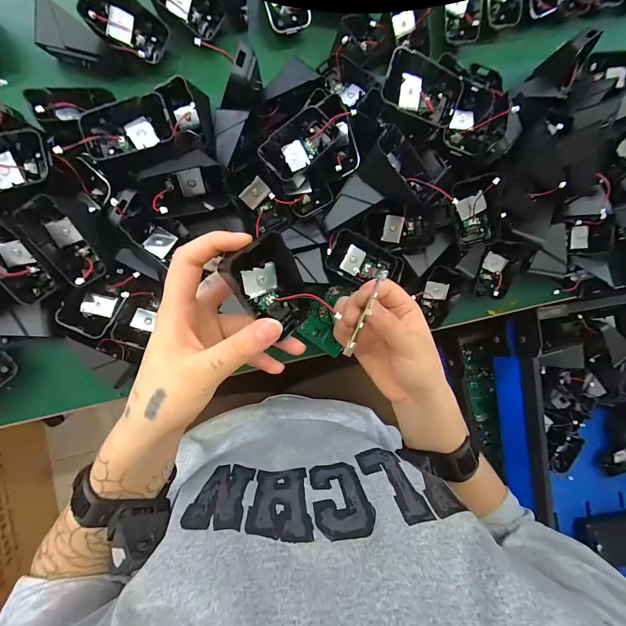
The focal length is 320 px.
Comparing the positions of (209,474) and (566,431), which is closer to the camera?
(209,474)

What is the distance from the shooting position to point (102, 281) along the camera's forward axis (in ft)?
1.039

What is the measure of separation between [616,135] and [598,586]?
0.400 m

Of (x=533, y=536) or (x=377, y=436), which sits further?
(x=377, y=436)

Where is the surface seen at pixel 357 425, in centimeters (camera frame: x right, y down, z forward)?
(6.1, 15.3, 43.5)

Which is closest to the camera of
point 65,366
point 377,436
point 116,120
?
point 116,120

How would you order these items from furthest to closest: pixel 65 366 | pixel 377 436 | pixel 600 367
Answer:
1. pixel 600 367
2. pixel 377 436
3. pixel 65 366

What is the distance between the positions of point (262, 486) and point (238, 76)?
342 mm

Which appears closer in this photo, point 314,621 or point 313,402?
point 314,621

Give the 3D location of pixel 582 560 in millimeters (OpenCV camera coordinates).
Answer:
(212, 195, 252)

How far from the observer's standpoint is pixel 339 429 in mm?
337

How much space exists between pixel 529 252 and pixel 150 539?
1.481 ft

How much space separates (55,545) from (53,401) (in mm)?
149

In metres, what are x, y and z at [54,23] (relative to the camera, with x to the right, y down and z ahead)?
(-0.229, -0.257, 0.285)

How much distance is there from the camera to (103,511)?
0.796 feet

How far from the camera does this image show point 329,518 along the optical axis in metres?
0.223

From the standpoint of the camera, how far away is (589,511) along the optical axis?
564 mm

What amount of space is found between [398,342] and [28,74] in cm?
44.7

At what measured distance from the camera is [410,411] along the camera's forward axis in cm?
30.4

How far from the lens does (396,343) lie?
10.01 inches

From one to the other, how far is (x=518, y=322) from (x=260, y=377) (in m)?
0.395

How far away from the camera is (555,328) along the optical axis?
46.8 centimetres

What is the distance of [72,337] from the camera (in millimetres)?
292
